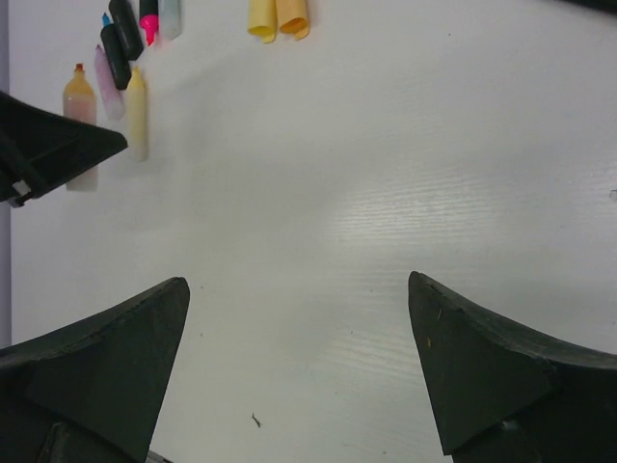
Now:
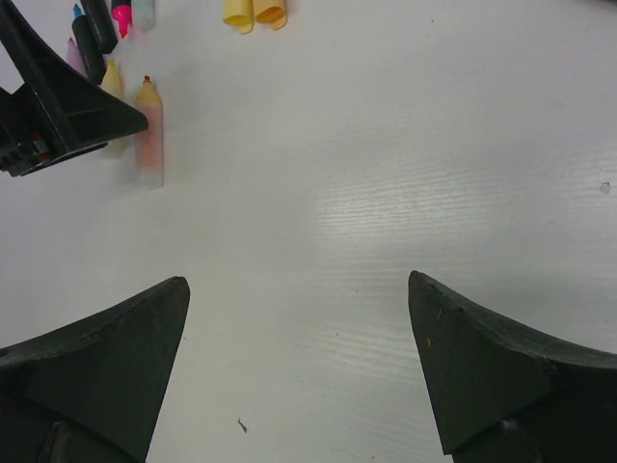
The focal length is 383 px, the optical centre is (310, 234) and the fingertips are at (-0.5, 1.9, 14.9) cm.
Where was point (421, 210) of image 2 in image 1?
[436, 214]
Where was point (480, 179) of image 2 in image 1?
[493, 185]
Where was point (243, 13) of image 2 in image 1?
[267, 24]
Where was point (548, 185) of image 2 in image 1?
[558, 192]
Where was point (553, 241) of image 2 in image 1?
[563, 245]
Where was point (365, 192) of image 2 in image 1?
[381, 196]
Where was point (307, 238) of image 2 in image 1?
[323, 240]
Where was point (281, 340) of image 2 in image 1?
[296, 338]
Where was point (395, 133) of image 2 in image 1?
[411, 140]
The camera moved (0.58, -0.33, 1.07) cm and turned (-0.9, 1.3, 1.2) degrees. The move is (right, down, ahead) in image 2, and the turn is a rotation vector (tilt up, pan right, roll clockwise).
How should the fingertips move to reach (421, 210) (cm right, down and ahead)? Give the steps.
In image 1: (436, 214)
Lens distortion: small
Without the rotation = (436, 214) rotated by (0.9, -1.3, -1.2) degrees = (426, 206)
Disparity in x = 426 - 421 = 5 px, too small to triangulate
Depth by eye: about 22.2 cm
Right of the camera = (x - centre x) * depth / focal length = (421 - 310) * 22.2 / 383 = 6.4 cm
Down from the camera = (y - centre y) * depth / focal length = (210 - 234) * 22.2 / 383 = -1.4 cm
From the fingertips = (right, down, depth) - fingertips = (6.4, -1.4, 22.2) - (-0.5, 1.9, 14.9) = (6.9, -3.3, 7.3) cm
Is that point where the fingertips would close? no
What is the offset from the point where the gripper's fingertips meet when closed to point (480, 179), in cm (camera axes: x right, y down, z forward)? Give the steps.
In image 1: (493, 185)
Lens distortion: small
Without the rotation = (493, 185) rotated by (0.9, -1.3, -1.2) degrees = (482, 176)
Disparity in y = 176 - 179 = -3 px, too small to triangulate
Depth by eye: about 20.4 cm
Right of the camera = (x - centre x) * depth / focal length = (480 - 310) * 20.4 / 383 = 9.1 cm
Down from the camera = (y - centre y) * depth / focal length = (179 - 234) * 20.4 / 383 = -2.9 cm
From the fingertips = (right, down, depth) - fingertips = (9.1, -2.9, 20.4) - (-0.5, 1.9, 14.9) = (9.6, -4.8, 5.5) cm
Is that point where the fingertips would close? no
